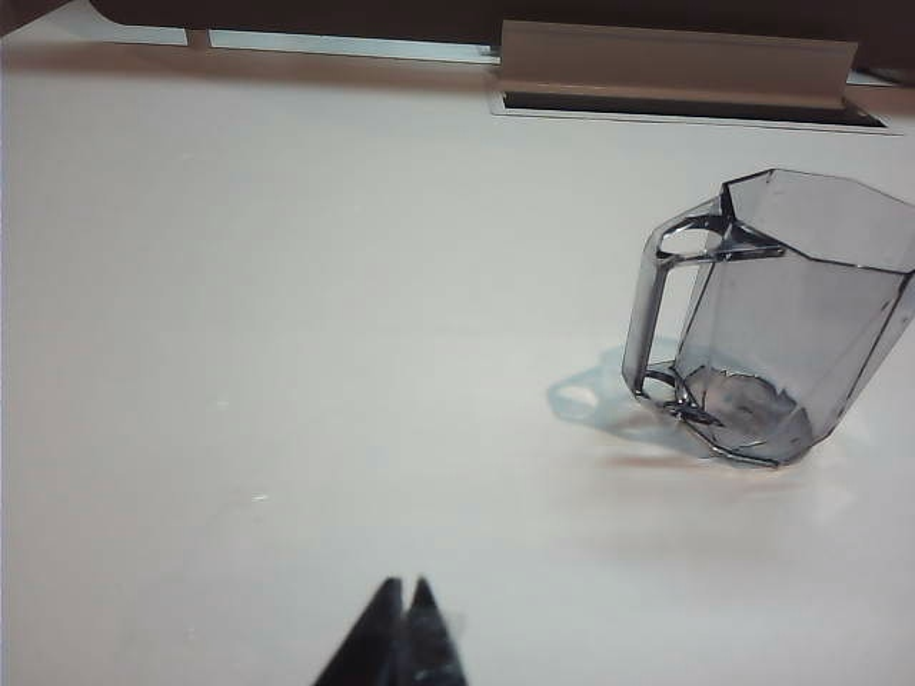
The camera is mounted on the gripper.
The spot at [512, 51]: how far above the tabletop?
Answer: 1.1 in
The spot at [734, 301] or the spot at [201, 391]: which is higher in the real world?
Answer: the spot at [734, 301]
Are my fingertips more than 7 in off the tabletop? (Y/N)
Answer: N
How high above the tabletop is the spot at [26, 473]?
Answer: 0.0 in
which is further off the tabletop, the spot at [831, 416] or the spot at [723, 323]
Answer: the spot at [723, 323]
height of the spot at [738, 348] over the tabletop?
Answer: 2.2 in
